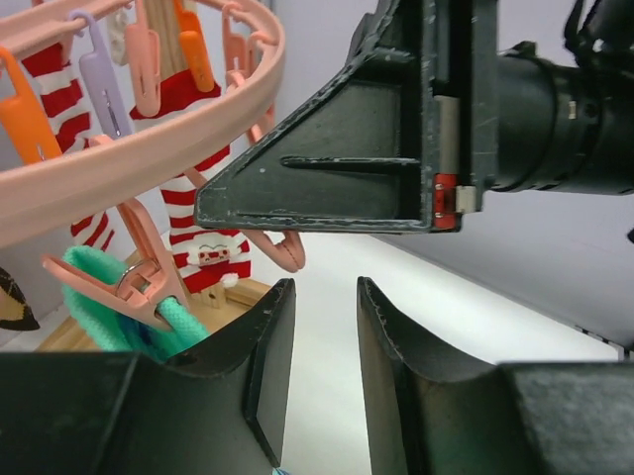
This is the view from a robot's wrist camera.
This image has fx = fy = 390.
- Is the camera more than 30 centimeters away from the spot at pixel (496,48)?
(a) No
(b) Yes
- (a) No
- From the camera, how far is the spot at pixel (324,87)?
(a) 3.7 centimeters
(b) 26.3 centimeters
(c) 7.1 centimeters
(d) 13.7 centimeters
- (d) 13.7 centimeters
- Need to know the nearer one: the spot at pixel (369,288) or the spot at pixel (63,326).
(a) the spot at pixel (63,326)
(b) the spot at pixel (369,288)
- (b) the spot at pixel (369,288)
- Compute the depth of the spot at pixel (618,67) in camera coordinates.
(a) 5.6 centimeters
(b) 9.4 centimeters
(c) 15.6 centimeters
- (c) 15.6 centimeters
- What's the camera depth reading for the spot at pixel (615,117)?
(a) 7.4 centimeters
(b) 15.5 centimeters
- (b) 15.5 centimeters
- I'd like the distance from the camera to the spot at pixel (381,126).
(a) 29.0 centimeters
(b) 58.3 centimeters
(c) 14.4 centimeters
- (c) 14.4 centimeters
- I want to know how far the spot at pixel (615,117) is from the spot at pixel (618,67). Measure in cm.
- 2.1 centimeters
- how far apart the spot at pixel (63,326) and the spot at pixel (369,288)
(a) 24.0 centimeters
(b) 94.8 centimeters
(c) 47.7 centimeters
- (c) 47.7 centimeters
